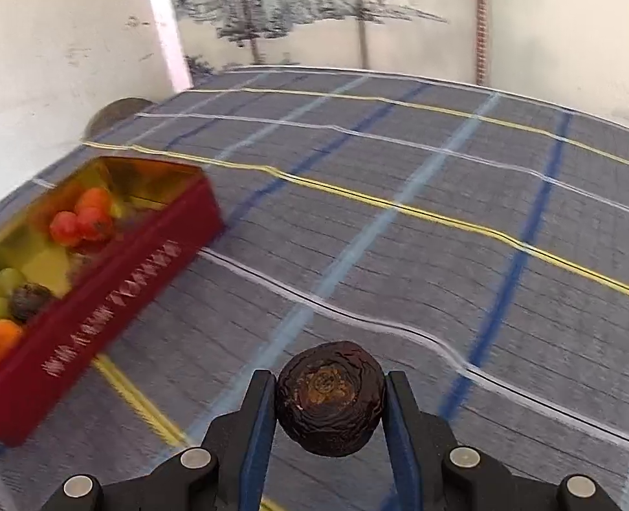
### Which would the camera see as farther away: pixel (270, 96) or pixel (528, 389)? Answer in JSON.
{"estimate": "pixel (270, 96)"}

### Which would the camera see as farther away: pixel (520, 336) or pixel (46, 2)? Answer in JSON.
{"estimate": "pixel (46, 2)"}

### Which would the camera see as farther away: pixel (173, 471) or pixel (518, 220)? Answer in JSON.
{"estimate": "pixel (518, 220)"}

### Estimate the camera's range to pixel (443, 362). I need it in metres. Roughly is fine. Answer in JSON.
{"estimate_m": 0.19}

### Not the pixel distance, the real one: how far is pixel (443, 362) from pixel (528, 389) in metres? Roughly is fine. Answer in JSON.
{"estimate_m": 0.05}

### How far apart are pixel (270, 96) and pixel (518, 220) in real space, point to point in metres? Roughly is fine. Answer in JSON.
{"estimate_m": 0.42}

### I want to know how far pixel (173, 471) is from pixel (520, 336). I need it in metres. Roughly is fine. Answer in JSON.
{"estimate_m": 0.19}

